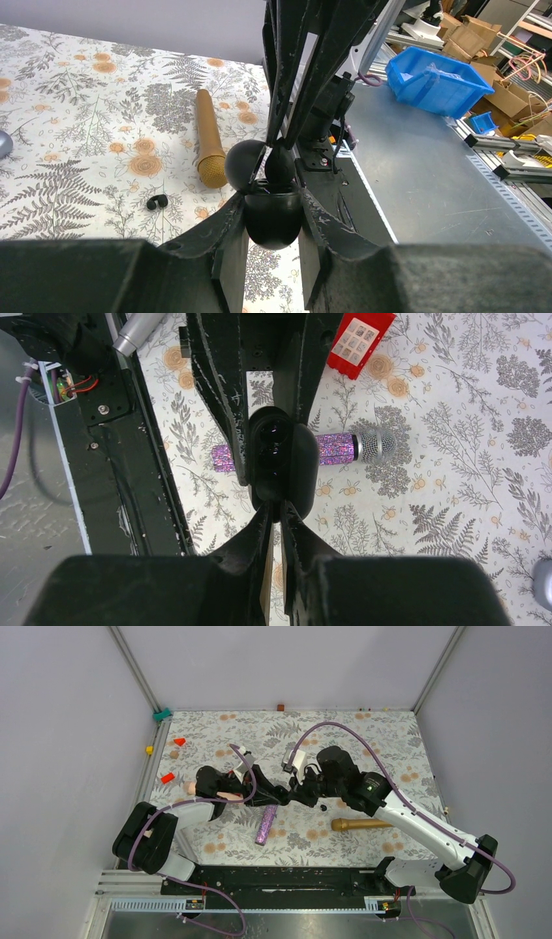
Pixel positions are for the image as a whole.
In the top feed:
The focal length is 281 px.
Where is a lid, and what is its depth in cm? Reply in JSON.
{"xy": [243, 165], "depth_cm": 10.9}
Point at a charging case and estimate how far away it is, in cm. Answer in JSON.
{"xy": [272, 233], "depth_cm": 10.6}
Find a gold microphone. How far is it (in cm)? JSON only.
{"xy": [210, 139], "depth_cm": 43.8}
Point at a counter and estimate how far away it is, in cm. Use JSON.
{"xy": [78, 117], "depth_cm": 44.6}
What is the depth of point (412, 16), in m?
1.301
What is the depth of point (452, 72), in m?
0.835
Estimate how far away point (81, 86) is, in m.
0.501
